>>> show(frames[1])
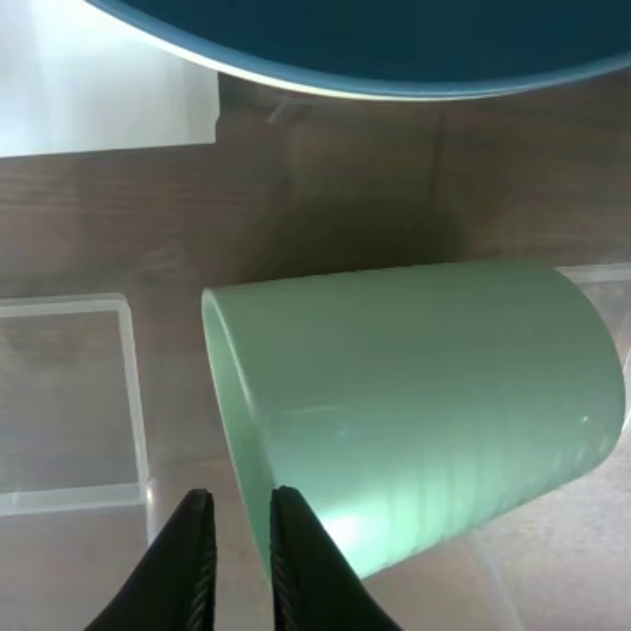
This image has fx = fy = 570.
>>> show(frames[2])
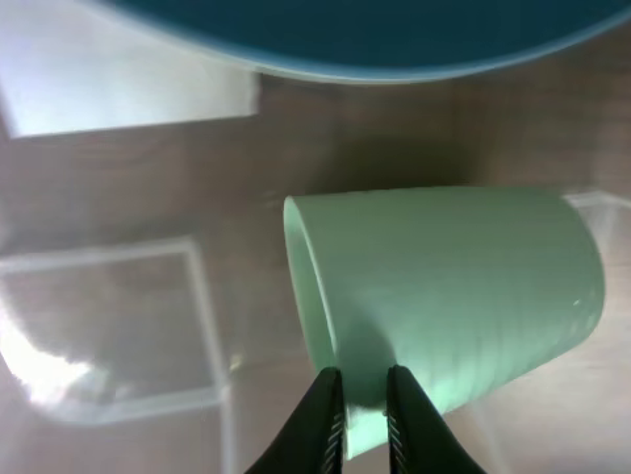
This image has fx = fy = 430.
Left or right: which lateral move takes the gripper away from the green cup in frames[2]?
Left.

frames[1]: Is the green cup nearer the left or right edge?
Right.

